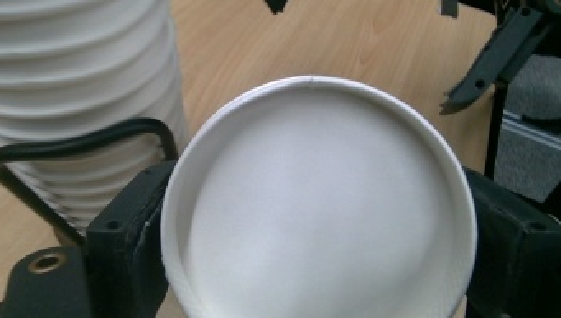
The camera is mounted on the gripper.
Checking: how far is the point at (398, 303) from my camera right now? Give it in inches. About 3.0 inches
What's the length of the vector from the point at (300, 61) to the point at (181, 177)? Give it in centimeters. About 30.7 centimeters
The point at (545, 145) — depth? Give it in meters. About 1.141 meters
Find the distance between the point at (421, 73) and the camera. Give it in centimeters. About 37.1 centimeters
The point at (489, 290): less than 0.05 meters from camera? No
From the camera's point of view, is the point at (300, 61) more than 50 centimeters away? No
